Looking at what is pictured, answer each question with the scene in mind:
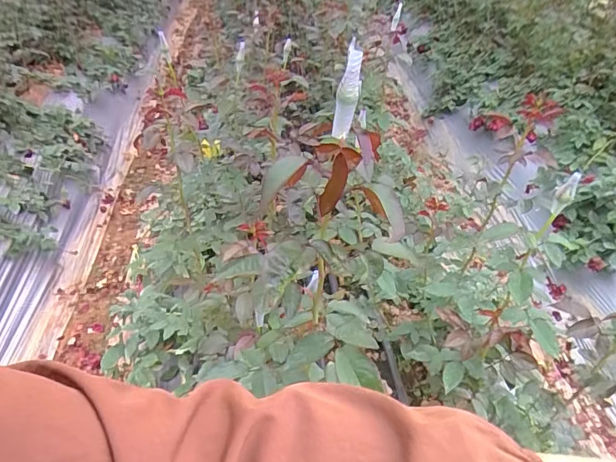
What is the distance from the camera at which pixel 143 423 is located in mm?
211

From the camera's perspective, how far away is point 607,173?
1574 mm

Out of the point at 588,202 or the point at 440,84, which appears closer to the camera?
the point at 588,202

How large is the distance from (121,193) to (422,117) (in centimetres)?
173.3

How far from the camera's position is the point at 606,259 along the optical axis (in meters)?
1.459

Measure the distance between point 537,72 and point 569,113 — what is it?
421mm

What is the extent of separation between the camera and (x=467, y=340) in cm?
65.0

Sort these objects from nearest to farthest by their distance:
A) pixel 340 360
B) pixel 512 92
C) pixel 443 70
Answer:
pixel 340 360 → pixel 512 92 → pixel 443 70

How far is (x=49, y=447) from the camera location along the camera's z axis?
6.94 inches

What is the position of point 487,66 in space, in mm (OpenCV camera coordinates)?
(917, -839, 2254)

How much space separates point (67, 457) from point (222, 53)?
1652 millimetres

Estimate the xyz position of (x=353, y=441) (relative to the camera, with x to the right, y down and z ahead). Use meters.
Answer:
(0.025, 0.114, 0.239)

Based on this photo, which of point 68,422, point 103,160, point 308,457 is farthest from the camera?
point 103,160

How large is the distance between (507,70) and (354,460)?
235.6cm

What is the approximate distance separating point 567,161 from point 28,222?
2.160 meters

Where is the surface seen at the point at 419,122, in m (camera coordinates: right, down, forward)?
(0.645, -0.627, 2.549)

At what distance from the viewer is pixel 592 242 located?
1.485m

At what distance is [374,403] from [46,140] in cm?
253.6

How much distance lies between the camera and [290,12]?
6.446 feet

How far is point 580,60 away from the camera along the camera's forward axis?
2013 millimetres

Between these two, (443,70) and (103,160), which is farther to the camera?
(103,160)

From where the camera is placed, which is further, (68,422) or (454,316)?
(454,316)

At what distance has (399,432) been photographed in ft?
0.783
